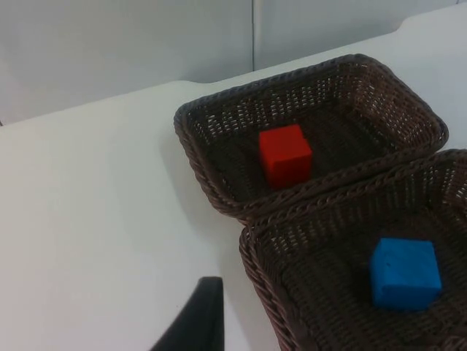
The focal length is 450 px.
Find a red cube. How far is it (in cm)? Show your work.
Location: (286, 153)
Opposite edges: (261, 162), (311, 151)
Apparent size = √((311 − 261)² + (162 − 151)²) = 51 px
Real size ≈ 5.9 cm
Distance from the camera = focal length × real size / apparent size = 450 × 5.9 / 51 = 52.1 cm
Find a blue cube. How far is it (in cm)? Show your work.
Location: (406, 281)
Opposite edges: (405, 240), (405, 310)
Apparent size = 310 − 240 = 70 px
Real size ≈ 6.9 cm
Distance from the camera = focal length × real size / apparent size = 450 × 6.9 / 70 = 44.4 cm
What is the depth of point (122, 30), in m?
0.620
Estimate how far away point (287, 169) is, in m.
0.515
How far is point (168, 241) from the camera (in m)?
0.519
